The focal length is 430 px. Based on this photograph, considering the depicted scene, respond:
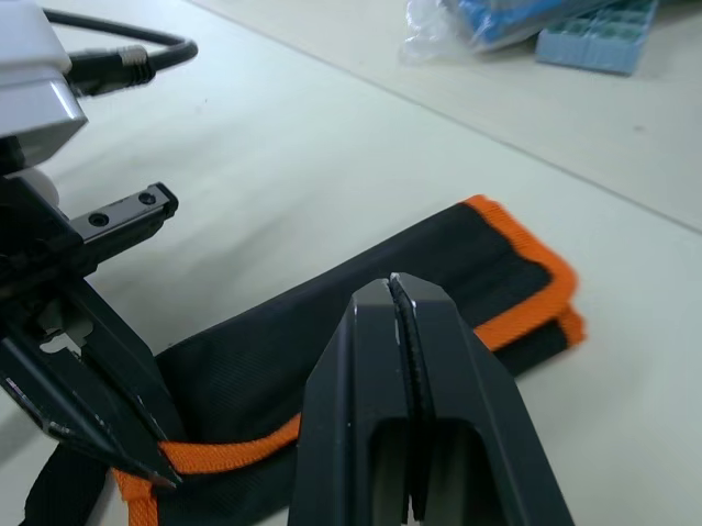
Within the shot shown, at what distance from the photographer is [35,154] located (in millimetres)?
125

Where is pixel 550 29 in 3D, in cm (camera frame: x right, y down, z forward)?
(14.4, -16.9, 30.6)

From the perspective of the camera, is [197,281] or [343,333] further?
[197,281]

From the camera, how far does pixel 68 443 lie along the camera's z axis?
113 millimetres

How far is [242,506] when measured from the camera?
0.134 meters

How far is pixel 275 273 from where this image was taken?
0.679ft

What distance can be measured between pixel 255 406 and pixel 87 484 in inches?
2.47

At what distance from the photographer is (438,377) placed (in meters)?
0.063

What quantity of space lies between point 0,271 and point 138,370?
0.152ft

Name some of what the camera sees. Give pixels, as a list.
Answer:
- black fabric (318, 329)

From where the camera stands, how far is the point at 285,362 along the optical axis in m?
0.156

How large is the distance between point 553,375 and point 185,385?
0.443ft

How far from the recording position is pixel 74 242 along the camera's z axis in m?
0.129

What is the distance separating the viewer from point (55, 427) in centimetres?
11.1

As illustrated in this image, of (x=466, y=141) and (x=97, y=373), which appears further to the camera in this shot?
(x=466, y=141)

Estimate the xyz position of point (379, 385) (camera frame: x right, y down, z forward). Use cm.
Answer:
(0.4, 1.8, 6.2)

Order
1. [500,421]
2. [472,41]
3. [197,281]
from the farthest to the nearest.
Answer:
1. [472,41]
2. [197,281]
3. [500,421]

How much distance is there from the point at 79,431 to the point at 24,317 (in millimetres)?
39
